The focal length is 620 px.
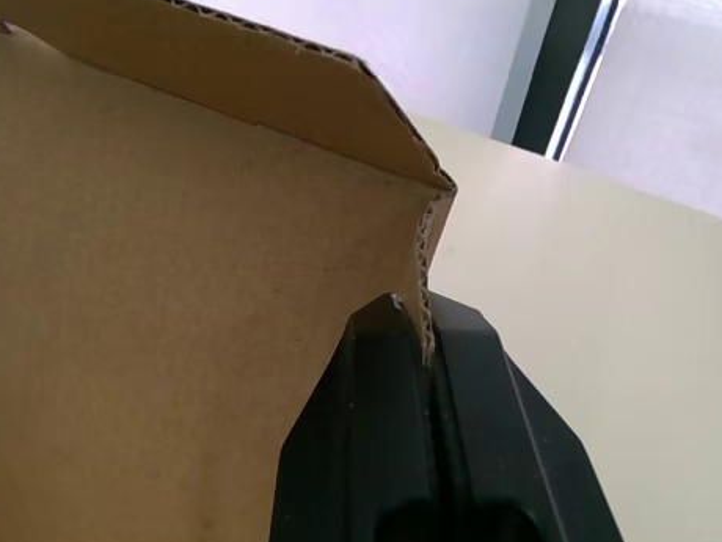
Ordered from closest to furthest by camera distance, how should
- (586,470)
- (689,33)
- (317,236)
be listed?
(586,470) → (317,236) → (689,33)

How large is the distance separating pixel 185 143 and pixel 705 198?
2.278 ft

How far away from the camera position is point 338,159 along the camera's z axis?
0.363 ft

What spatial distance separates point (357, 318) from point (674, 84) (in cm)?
66.9

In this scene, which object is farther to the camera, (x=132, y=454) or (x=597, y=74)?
(x=597, y=74)

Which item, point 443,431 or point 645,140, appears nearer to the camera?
point 443,431

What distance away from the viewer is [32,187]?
13.3cm

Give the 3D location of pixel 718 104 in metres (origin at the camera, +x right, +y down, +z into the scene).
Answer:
(0.365, -0.170, 0.622)

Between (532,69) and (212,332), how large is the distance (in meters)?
0.610

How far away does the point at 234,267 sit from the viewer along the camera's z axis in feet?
0.390

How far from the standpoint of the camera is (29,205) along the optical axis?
0.134 m

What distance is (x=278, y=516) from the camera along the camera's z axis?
0.200 ft

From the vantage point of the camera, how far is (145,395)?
12.9cm

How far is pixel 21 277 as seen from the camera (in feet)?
0.450

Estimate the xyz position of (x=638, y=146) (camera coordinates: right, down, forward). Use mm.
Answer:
(308, -138, 681)

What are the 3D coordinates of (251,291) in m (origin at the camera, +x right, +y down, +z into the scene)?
(-0.021, 0.004, 0.118)

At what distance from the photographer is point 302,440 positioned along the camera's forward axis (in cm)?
6.6

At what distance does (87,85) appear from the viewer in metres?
0.128

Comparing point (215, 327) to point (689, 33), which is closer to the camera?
point (215, 327)

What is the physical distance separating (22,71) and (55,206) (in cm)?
3.1

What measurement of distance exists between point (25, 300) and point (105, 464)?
0.041 m

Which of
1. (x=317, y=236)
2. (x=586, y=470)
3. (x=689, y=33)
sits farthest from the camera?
(x=689, y=33)

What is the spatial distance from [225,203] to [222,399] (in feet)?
0.128
